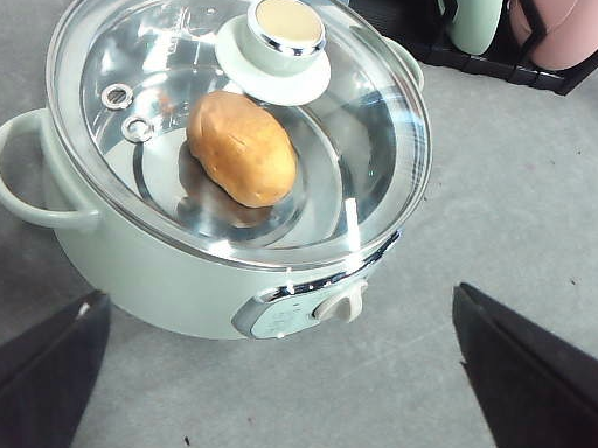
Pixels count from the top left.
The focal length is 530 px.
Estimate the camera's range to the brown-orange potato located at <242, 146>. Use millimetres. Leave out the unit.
358

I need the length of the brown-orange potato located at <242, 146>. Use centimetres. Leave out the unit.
9.1

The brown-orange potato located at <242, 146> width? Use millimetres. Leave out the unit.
63

